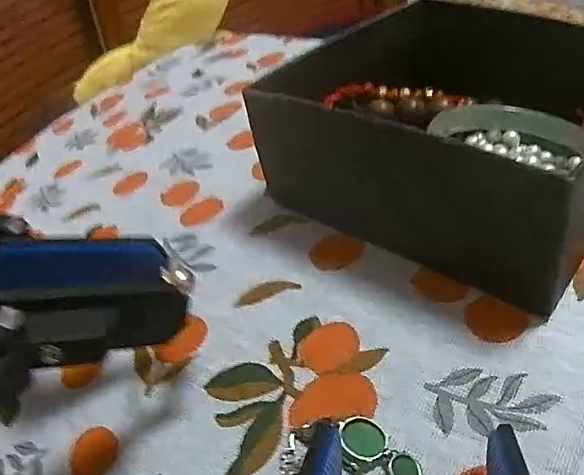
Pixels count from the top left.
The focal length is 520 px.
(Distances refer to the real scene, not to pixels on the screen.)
A straight line from point (x=119, y=375) to point (x=86, y=117) would be 27.5 cm long.
The straight-line distance between point (x=330, y=459) and point (x=439, y=302) is 8.1 cm.
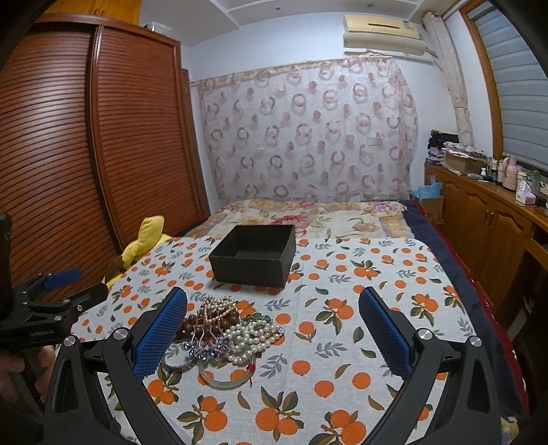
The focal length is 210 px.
A straight line from point (x=207, y=325) to point (x=406, y=129) would be 229.4 cm long.
The straight-line distance between point (x=338, y=237) and point (x=174, y=204) is 99.4 cm.
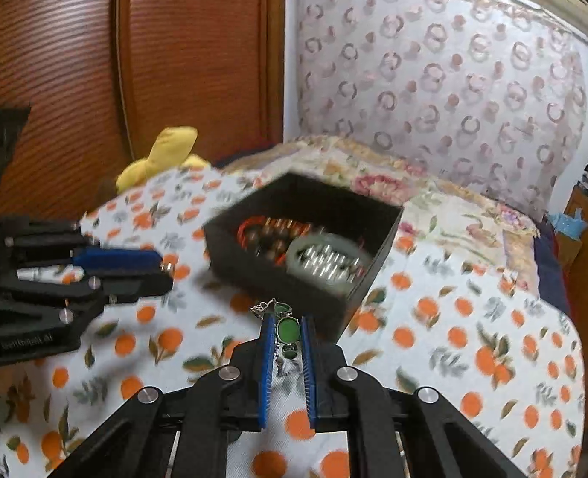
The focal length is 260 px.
A straight line from point (x=138, y=272) to point (x=367, y=239) would be 20.9 cm long.
The straight-line distance between point (x=310, y=435) and point (x=480, y=179) is 208.4 cm.
